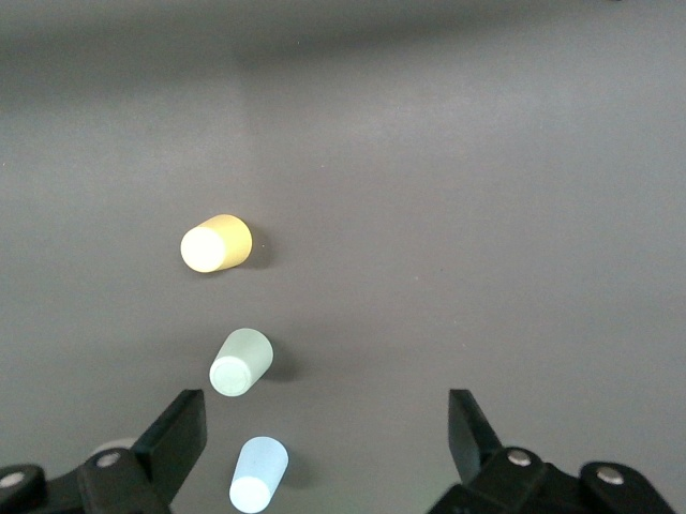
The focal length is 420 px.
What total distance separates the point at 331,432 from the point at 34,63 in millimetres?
673

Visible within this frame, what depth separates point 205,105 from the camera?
561mm

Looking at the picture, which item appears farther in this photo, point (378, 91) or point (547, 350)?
point (547, 350)

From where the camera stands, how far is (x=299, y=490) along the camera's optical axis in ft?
2.17

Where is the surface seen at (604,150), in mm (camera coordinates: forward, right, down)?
(551, 346, -145)

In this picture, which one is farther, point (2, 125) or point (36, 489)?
point (2, 125)

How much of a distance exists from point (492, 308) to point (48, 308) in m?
0.66

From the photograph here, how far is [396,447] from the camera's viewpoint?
0.64 metres

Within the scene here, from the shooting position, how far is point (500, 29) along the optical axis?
20.85 inches

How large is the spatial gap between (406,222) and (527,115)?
212 mm

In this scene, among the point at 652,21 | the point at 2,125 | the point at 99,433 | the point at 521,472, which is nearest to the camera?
the point at 521,472

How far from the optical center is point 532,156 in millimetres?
556

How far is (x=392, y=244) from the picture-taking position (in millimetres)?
585

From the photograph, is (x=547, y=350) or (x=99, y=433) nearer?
(x=547, y=350)

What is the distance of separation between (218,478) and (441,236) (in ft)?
1.71

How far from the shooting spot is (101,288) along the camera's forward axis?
61.3 cm

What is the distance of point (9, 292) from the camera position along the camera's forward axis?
0.62m

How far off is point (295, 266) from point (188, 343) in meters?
0.20

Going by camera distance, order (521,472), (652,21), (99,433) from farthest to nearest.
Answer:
(99,433) > (652,21) > (521,472)

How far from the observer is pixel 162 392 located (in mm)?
639

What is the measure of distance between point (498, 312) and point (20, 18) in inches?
30.14

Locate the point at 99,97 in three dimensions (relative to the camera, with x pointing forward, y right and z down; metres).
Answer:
(0.564, -0.339, -0.221)

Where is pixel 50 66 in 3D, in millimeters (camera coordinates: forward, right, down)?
(559, -402, -261)
